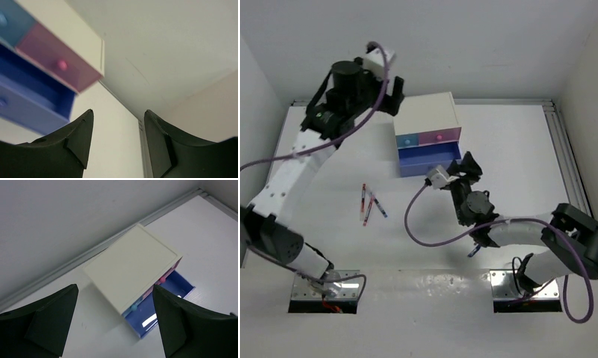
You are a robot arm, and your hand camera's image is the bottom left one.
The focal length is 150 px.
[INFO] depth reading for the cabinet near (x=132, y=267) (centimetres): 40
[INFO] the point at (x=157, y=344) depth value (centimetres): 45
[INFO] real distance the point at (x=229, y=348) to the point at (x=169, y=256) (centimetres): 37
